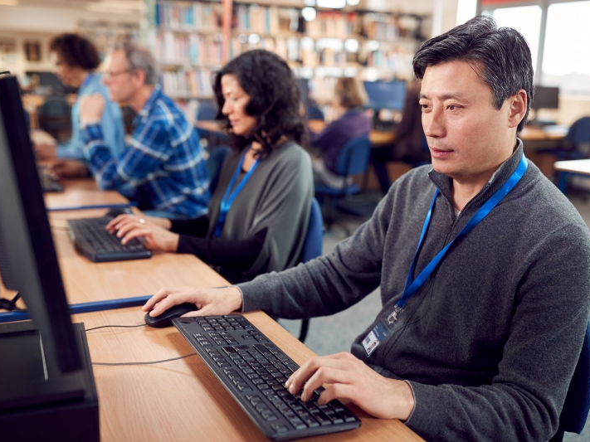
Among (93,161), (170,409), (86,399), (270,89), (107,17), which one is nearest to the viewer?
(86,399)

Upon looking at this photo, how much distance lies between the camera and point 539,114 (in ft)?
25.0

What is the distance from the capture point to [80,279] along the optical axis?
1.43m

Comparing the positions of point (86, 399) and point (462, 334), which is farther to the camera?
point (462, 334)

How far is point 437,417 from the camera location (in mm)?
849

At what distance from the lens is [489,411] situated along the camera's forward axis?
0.86 metres

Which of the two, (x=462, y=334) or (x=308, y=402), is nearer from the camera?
(x=308, y=402)

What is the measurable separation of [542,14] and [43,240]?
808cm

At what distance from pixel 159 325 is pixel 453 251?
59 centimetres

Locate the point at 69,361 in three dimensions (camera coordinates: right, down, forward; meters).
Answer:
(-0.23, 0.15, 0.60)

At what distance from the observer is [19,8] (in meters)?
14.2

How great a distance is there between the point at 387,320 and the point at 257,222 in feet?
2.32

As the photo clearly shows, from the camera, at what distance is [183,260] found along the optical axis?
162 centimetres

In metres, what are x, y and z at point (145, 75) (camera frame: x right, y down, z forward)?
(-0.70, -0.68, 2.69)

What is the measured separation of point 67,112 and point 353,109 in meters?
6.38

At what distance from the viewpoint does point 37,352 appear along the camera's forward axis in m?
0.82

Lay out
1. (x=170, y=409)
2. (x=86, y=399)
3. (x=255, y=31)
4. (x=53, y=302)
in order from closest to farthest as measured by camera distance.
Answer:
(x=53, y=302) → (x=86, y=399) → (x=170, y=409) → (x=255, y=31)

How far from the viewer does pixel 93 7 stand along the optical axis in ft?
48.1

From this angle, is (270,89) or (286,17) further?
(286,17)

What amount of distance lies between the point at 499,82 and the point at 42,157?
123 inches

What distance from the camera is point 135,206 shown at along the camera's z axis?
2399 mm

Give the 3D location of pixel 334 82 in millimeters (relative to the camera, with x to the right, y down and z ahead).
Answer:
(499, -1771, 7310)

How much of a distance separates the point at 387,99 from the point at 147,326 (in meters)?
5.38
